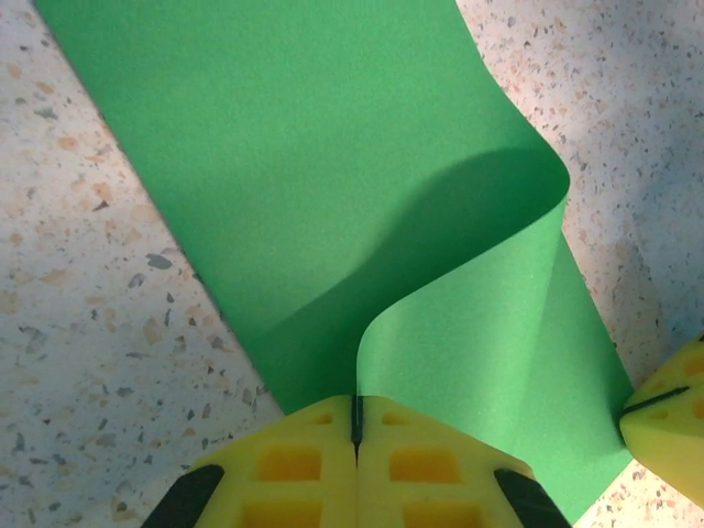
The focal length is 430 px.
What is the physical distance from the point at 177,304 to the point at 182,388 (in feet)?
0.060

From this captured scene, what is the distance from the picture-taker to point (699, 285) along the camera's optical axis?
15.6 centimetres

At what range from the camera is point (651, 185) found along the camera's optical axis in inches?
5.87

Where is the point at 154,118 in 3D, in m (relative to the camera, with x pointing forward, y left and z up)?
(0.093, 0.043, 0.032)

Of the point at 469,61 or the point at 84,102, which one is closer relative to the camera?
the point at 84,102

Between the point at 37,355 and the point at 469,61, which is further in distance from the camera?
the point at 469,61

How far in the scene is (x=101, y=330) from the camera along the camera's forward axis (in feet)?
0.287

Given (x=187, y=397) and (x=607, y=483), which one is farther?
(x=607, y=483)

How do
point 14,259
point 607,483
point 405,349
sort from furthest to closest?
point 607,483 > point 405,349 > point 14,259

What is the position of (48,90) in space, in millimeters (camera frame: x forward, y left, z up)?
(86, 61, 35)

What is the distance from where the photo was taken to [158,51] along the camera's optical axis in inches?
3.68

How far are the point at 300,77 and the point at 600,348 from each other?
122mm

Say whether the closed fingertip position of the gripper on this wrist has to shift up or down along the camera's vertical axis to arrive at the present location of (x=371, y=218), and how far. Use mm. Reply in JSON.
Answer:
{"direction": "up", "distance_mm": 46}

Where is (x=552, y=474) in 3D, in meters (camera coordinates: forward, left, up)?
(0.128, -0.060, -0.064)

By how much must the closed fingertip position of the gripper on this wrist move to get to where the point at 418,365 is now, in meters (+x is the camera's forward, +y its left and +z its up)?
(0.012, -0.015, 0.009)

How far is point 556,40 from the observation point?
136mm

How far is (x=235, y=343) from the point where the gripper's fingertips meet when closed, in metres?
0.032

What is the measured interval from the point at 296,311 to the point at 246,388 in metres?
0.021

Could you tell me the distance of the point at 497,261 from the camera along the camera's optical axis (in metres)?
0.111

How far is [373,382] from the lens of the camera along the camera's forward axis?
10.2 cm

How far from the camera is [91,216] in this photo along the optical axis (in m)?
0.088

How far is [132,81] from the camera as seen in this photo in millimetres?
91

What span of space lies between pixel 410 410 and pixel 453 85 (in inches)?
3.51

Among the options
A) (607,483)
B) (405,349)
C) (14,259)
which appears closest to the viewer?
(14,259)

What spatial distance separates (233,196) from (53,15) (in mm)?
50

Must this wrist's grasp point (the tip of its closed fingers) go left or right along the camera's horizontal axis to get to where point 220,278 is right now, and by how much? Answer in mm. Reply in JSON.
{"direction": "left", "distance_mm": 31}
